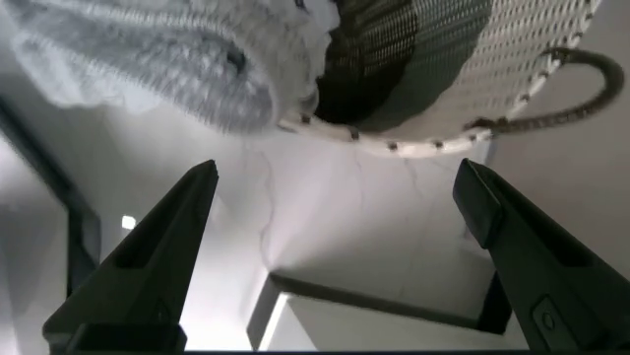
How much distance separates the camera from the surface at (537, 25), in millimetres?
400 mm
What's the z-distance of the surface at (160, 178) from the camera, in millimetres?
618 mm
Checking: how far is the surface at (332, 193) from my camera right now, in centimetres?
77.2 cm
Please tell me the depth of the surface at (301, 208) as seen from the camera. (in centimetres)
74.6 cm
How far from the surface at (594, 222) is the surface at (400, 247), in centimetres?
45.0 cm
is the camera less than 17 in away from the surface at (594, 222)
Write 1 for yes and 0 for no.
0
